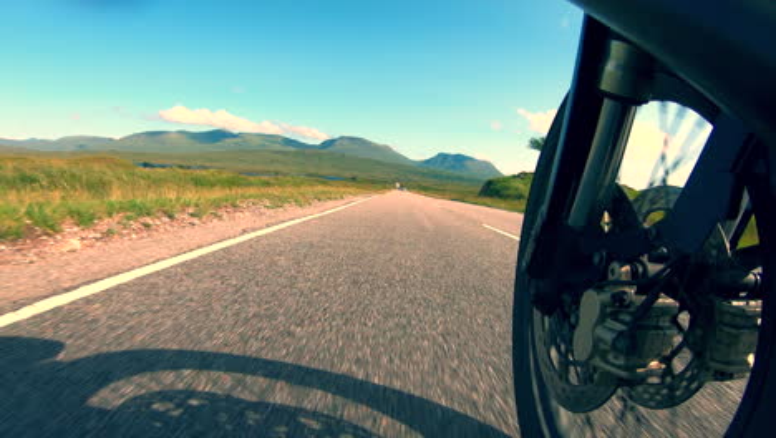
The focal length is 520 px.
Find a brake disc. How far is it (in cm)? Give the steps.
Position in the image: (690, 365)
Opposite edges: (670, 407), (679, 188)
Span in the image = sqrt((679 - 670)^2 + (407 - 188)^2) = 219 px
Physical span: about 29.1 cm
Distance = focal length * physical span / span in the image = 520 * 29.1 / 219 = 69.1 cm
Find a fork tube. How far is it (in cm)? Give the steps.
Position in the image: (612, 126)
Opposite edges: (579, 229), (635, 47)
Span in the image = sqrt((635 - 579)^2 + (229 - 47)^2) = 190 px
Physical span: about 25.5 cm
Distance = focal length * physical span / span in the image = 520 * 25.5 / 190 = 69.8 cm
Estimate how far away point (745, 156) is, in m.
0.682
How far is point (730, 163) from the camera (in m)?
0.682
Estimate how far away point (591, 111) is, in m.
0.688
